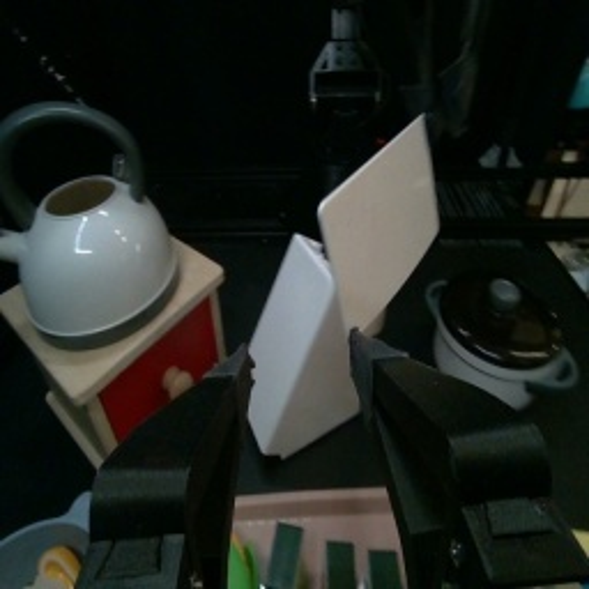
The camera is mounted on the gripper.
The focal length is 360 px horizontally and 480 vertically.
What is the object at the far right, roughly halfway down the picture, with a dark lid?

A pale cooking pot

From the point at (102, 502), how far is the white kettle @ (88, 242) (millimetres)? Digits only.

239

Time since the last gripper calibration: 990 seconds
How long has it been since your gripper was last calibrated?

It has been 990 seconds since my gripper was last calibrated.

Depth of the white kettle @ (88, 242) from the viewer (millimetres)? Digits only.

268

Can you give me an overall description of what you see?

My two black gripper fingers reach over a dark surface toward a white, angular object with a flat panel sticking up. On the left, a kettle sits on a small wooden cabinet with a red drawer, and on the right there is a pot with a dark lid. Along the bottom edge are a pinkish container with green pieces in it and part of a greyish-blue bowl.

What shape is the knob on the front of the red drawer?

The knob on the red drawer is rounded.

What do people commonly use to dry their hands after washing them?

A towel

